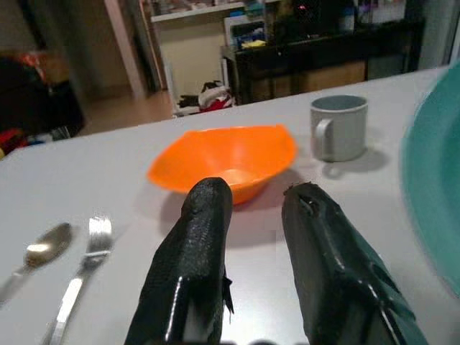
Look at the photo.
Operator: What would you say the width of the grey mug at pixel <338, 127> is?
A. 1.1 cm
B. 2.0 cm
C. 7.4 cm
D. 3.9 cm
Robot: C.
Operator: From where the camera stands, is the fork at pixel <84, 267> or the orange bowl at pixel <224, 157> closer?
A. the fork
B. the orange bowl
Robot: A.
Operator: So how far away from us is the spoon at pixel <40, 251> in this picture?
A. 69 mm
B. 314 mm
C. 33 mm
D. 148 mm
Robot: B.
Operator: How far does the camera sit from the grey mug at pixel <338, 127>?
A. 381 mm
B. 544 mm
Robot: A.
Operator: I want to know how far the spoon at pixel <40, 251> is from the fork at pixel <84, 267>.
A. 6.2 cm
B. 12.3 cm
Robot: A.
